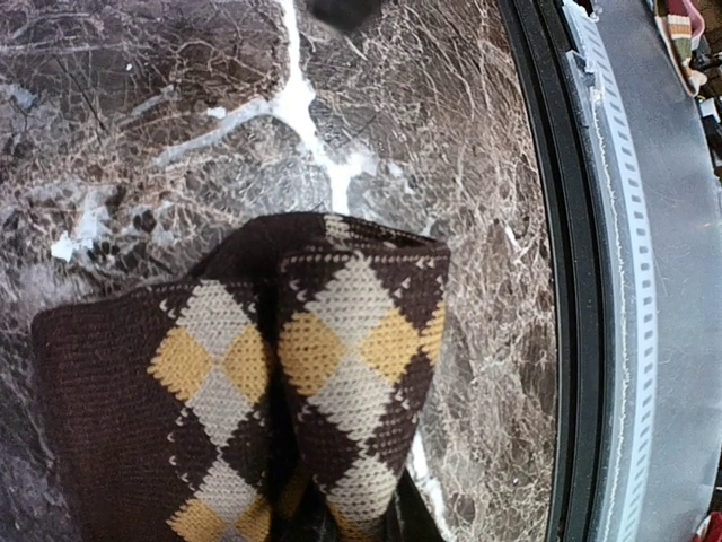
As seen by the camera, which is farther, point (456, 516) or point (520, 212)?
point (520, 212)

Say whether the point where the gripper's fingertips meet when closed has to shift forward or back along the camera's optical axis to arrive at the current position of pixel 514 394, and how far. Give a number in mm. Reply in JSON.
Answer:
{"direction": "forward", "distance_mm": 47}

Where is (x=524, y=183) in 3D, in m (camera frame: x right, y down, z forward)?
(0.073, -0.038, 0.150)

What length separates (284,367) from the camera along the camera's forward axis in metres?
0.071

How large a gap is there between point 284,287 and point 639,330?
0.222 m

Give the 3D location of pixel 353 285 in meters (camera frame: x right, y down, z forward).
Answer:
(0.000, 0.002, 0.070)

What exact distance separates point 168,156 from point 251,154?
2.3 centimetres

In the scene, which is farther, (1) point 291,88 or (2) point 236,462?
(1) point 291,88

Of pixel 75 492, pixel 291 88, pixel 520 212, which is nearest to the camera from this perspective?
pixel 75 492

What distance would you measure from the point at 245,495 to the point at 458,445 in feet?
0.264

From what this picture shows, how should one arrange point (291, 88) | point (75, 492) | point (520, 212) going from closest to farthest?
1. point (75, 492)
2. point (291, 88)
3. point (520, 212)

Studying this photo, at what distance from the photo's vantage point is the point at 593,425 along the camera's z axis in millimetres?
165

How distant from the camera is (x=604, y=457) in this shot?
0.169 metres

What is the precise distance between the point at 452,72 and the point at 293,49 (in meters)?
0.067

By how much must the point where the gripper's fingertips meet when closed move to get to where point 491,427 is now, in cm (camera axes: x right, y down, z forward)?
(5.0, 0.6, 4.0)

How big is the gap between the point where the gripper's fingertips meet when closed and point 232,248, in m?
0.065

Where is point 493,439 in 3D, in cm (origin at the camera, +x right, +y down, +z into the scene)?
(5.4, 6.3, 13.1)

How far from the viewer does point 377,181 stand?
117mm

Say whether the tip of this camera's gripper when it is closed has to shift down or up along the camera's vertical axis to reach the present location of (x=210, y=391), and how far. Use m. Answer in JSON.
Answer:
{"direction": "up", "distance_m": 0.029}

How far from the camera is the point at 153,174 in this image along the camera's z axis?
88 mm

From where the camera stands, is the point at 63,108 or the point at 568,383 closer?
the point at 63,108

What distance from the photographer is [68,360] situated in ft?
0.210

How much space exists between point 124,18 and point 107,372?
0.100 meters

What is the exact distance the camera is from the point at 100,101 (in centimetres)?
8.2

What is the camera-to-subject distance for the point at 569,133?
17.4cm

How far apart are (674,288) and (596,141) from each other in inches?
5.63

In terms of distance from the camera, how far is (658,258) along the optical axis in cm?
21.1
